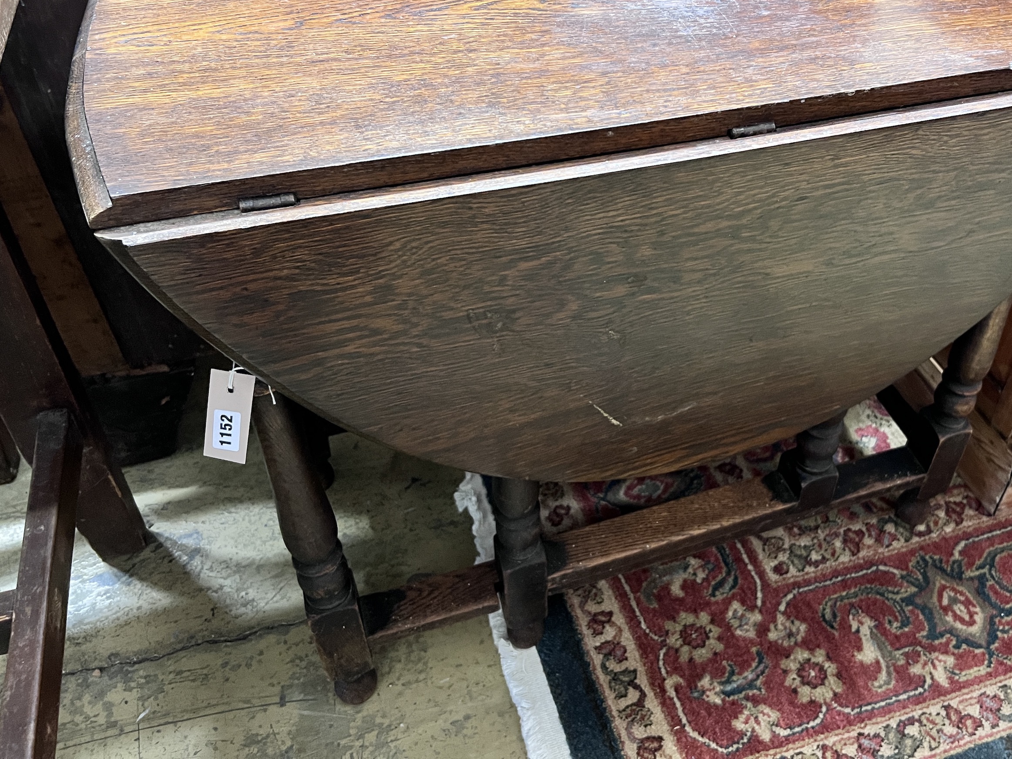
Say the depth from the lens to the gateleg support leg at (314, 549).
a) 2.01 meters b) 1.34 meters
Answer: b)
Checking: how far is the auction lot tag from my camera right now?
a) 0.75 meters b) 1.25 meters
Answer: b)
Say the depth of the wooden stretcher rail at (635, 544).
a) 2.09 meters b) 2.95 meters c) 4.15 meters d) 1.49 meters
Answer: d)
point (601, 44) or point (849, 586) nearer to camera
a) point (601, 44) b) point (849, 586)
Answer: a)
